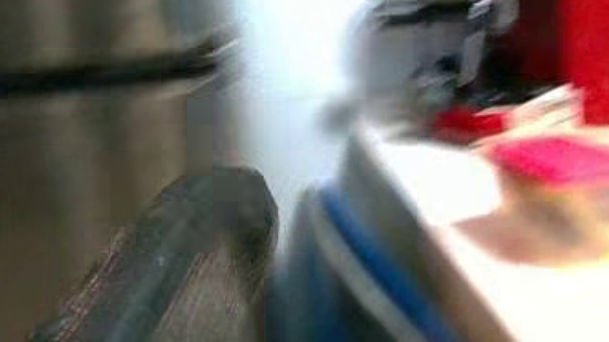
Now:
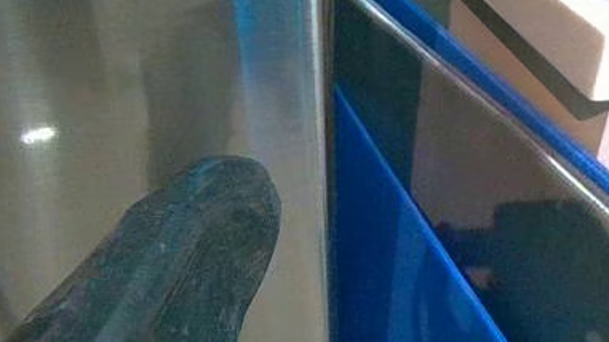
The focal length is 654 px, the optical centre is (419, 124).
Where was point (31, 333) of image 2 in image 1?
on the gripper
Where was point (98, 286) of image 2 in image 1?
on the gripper
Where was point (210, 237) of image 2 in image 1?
on the gripper
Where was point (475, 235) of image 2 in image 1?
out of view
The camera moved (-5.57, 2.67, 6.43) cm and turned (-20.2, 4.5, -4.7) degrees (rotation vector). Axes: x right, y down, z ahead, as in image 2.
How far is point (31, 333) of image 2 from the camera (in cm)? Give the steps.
In image 1: it moves with the camera, so can't triangulate
Depth by eye ≈ 5.9 cm
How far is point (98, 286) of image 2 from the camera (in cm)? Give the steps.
In image 1: it moves with the camera, so can't triangulate
Depth by eye ≈ 6.3 cm
